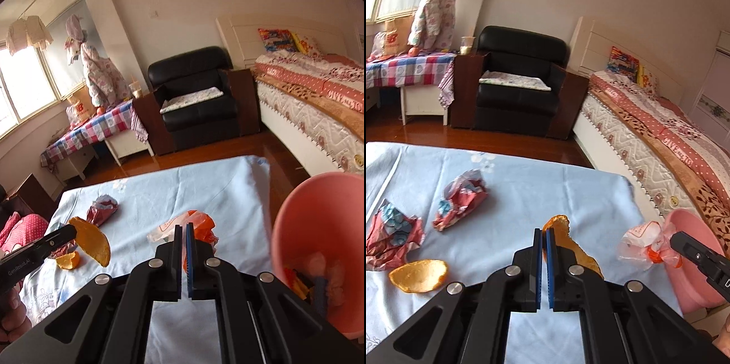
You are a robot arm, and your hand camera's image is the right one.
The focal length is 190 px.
the orange peel at pixel (561, 236) depth - 11.9 cm
range the surface at (596, 201) to the bed at pixel (683, 151) - 60.0 cm
viewer distance to the light blue table cloth at pixel (515, 187) - 28.7 cm
sensor-to-black armchair at pixel (521, 78) distance - 127.0 cm
deeper of the bed at pixel (683, 151) and the surface at (687, 132) - The surface at (687, 132)
nearer the camera, the surface at (564, 230) or the surface at (471, 278) - The surface at (564, 230)
the surface at (447, 185) camera range - 21.4 cm
